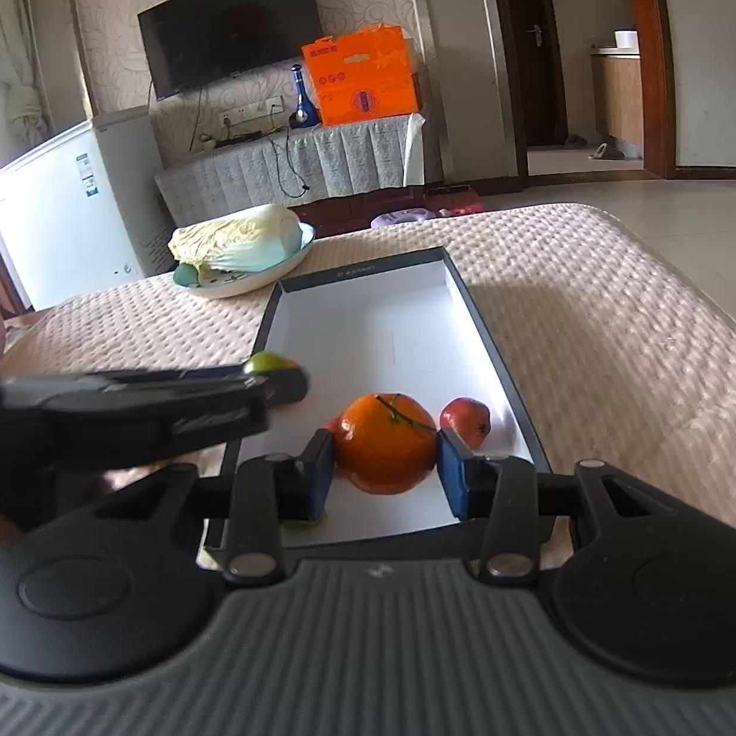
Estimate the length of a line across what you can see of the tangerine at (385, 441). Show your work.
Actual size ≈ 3.3 cm
Edges: (376, 393), (395, 494)
Size in the image = √((395 - 376)² + (494 - 393)²) = 103 px
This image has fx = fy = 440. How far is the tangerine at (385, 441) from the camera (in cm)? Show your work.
Distance = focal length · actual size / size in the image = 440 · 3.3 / 103 = 14.1 cm
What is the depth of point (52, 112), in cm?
180.0
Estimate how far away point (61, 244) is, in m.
1.650
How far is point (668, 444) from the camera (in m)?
0.222
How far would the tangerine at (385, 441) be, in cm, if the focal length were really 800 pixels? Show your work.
Distance = focal length · actual size / size in the image = 800 · 3.3 / 103 = 25.6 cm
